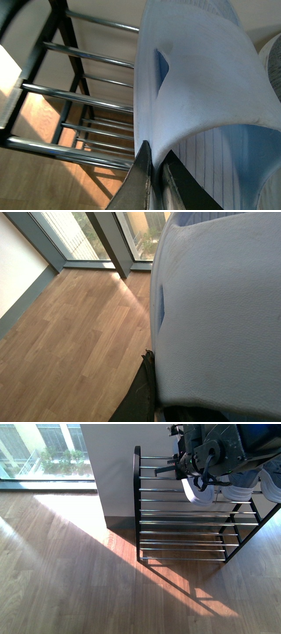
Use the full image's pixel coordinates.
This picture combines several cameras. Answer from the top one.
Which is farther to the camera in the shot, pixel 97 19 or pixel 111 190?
pixel 111 190

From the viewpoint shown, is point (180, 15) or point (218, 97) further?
point (180, 15)

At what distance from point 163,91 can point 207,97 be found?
0.022 metres

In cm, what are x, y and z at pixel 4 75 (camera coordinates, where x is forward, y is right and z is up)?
(73.6, -57.8, 13.7)

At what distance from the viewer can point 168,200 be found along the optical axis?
6.9 cm

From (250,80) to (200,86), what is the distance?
3.1 cm

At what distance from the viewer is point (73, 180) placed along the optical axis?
640 millimetres

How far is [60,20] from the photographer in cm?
25.0

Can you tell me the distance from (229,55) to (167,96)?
0.048 meters

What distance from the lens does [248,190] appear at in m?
0.130

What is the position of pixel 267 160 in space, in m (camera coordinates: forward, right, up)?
(0.118, 0.086, -0.036)

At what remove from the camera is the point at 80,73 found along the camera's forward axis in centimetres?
39.0

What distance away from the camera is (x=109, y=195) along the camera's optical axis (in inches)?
25.17

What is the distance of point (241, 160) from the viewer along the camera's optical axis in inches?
5.38

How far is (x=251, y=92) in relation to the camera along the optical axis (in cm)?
8.3

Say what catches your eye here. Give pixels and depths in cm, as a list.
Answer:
- shoe (197, 87): 8.0 cm

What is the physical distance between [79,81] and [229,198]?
355 millimetres
